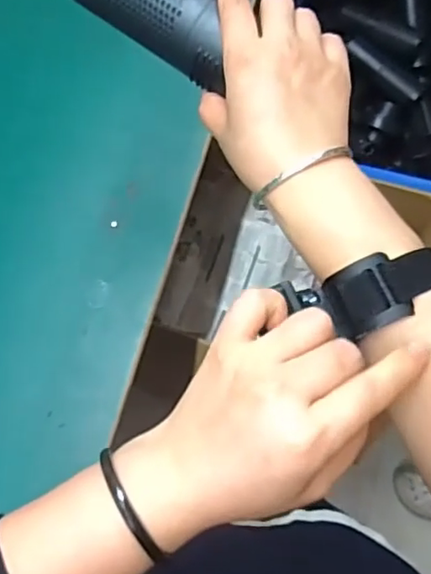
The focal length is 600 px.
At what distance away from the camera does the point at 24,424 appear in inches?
22.41

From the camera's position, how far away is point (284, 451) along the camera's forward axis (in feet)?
0.813

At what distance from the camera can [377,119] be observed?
3.729ft

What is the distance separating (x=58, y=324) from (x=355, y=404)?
0.401 meters

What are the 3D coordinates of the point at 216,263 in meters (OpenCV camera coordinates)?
(-0.002, -0.044, 1.102)

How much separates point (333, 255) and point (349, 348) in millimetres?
58

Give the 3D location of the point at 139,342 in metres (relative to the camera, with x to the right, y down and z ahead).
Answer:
(-0.078, 0.056, 0.595)

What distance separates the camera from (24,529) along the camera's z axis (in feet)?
0.904

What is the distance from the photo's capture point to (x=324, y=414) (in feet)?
0.834

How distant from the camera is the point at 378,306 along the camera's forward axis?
0.989 feet

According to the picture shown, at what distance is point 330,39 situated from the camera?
0.368 metres

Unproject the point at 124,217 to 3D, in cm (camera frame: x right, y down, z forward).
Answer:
(-9.8, -7.3, 62.4)

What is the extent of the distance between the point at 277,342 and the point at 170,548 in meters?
0.107

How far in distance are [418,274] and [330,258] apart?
0.043m

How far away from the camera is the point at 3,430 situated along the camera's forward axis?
1.860ft

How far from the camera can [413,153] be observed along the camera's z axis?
46.02 inches

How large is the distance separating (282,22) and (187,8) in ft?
0.213
